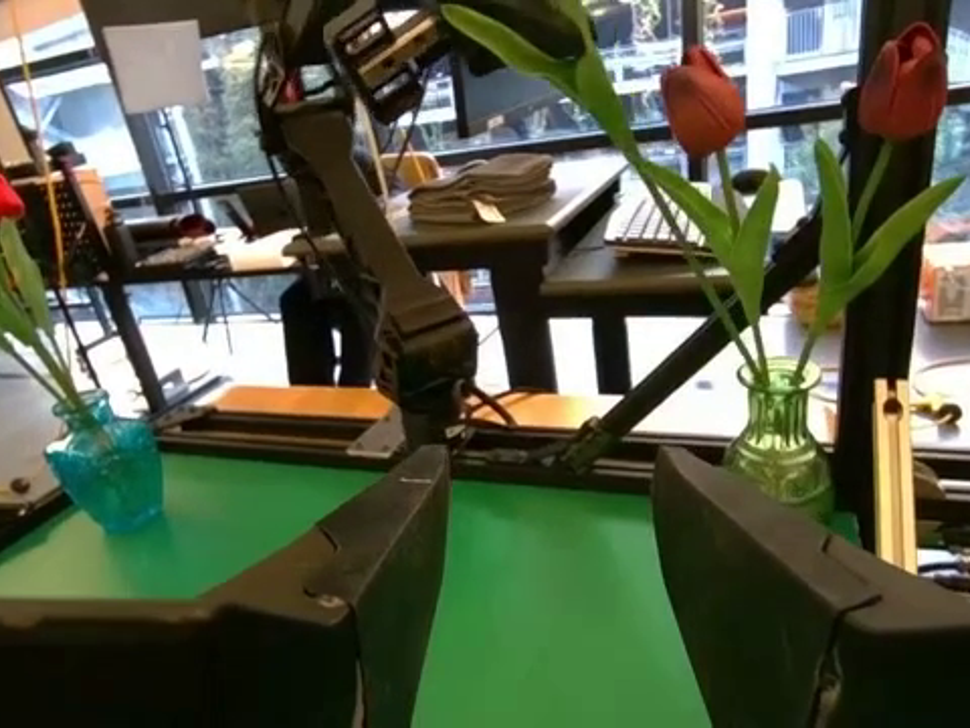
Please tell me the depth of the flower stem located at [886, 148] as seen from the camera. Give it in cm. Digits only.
32.3
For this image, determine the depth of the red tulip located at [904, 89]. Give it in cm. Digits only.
29.5
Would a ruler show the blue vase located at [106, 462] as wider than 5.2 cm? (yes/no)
yes
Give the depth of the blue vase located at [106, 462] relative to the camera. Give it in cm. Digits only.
57.9
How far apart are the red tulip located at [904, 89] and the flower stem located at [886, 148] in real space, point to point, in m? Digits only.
0.034
